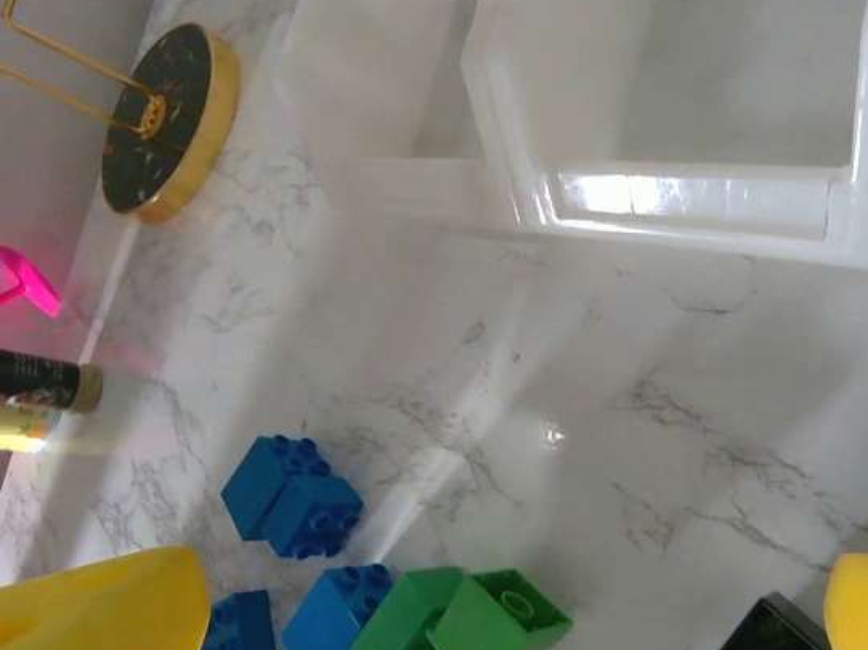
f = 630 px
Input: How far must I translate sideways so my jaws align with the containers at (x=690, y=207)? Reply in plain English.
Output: The off-center distance of the containers at (x=690, y=207) from the gripper centerline is 5.3 cm to the right.
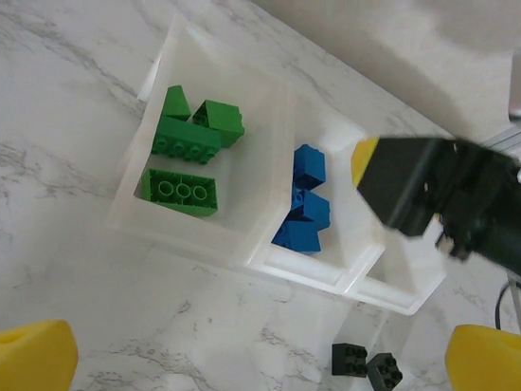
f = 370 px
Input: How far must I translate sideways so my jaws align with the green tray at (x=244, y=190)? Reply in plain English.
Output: The off-center distance of the green tray at (x=244, y=190) from the gripper centerline is 1.7 cm to the left.
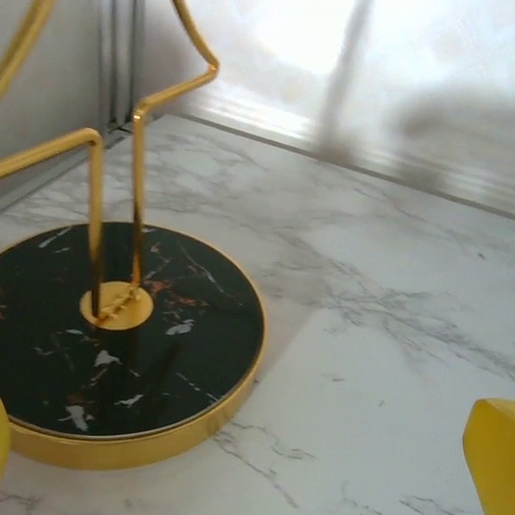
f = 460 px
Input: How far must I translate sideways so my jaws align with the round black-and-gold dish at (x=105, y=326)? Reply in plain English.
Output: The off-center distance of the round black-and-gold dish at (x=105, y=326) from the gripper centerline is 6.4 cm to the left.
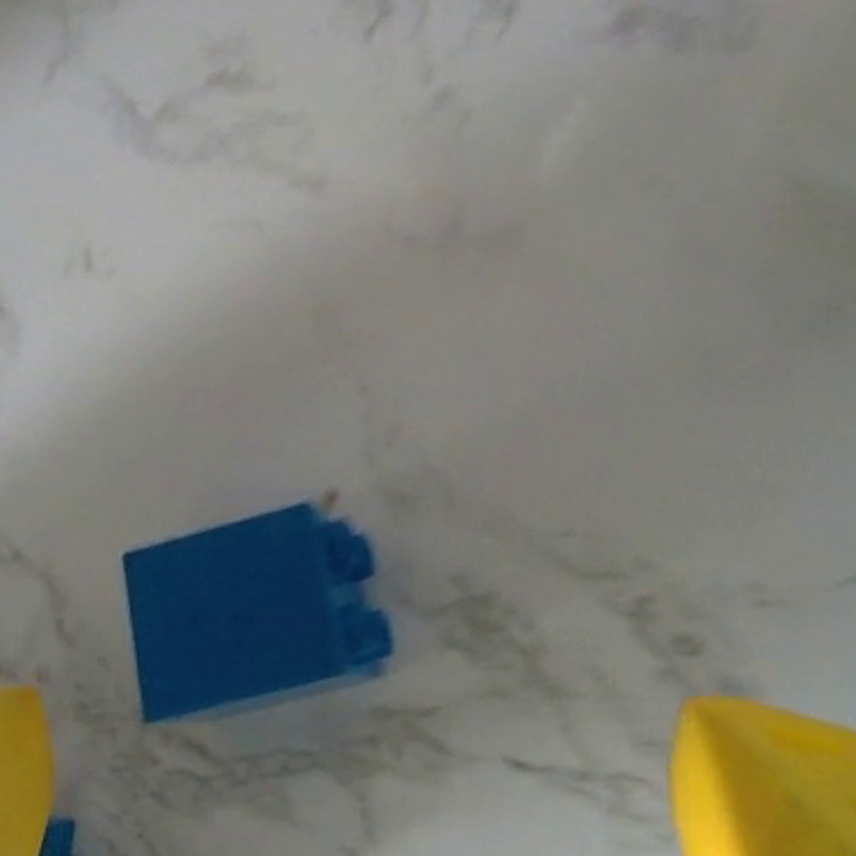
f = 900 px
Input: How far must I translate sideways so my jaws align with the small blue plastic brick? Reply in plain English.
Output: The off-center distance of the small blue plastic brick from the gripper centerline is 2.1 cm to the left.
